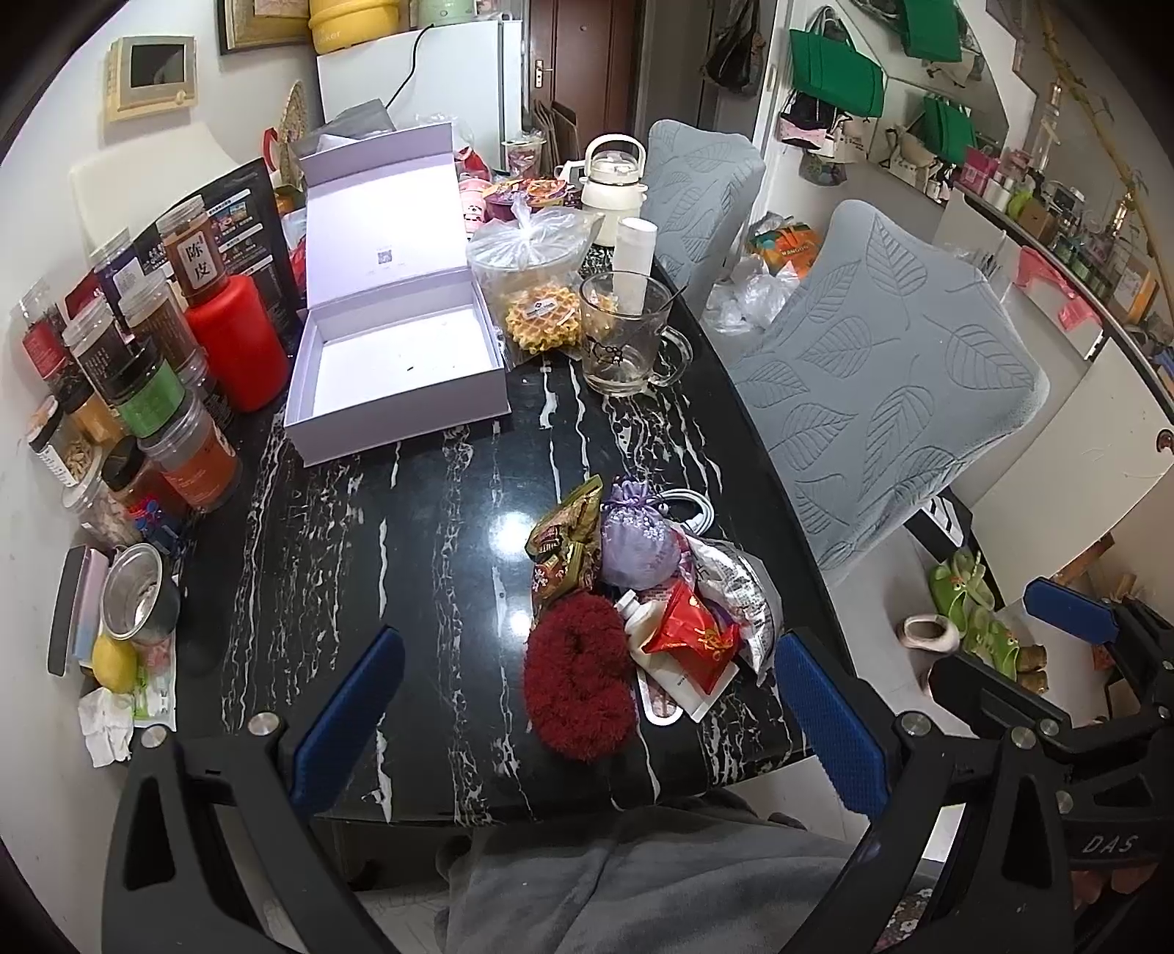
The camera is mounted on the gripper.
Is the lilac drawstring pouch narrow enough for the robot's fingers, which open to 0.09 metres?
Yes.

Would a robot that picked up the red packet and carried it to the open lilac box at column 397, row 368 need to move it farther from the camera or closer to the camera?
farther

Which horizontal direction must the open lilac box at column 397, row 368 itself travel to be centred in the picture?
right

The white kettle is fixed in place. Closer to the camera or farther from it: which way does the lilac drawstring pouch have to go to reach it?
farther

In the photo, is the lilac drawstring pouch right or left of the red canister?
right

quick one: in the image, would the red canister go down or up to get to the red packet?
down

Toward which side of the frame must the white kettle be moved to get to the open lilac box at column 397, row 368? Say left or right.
left

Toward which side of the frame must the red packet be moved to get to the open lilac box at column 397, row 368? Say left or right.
left

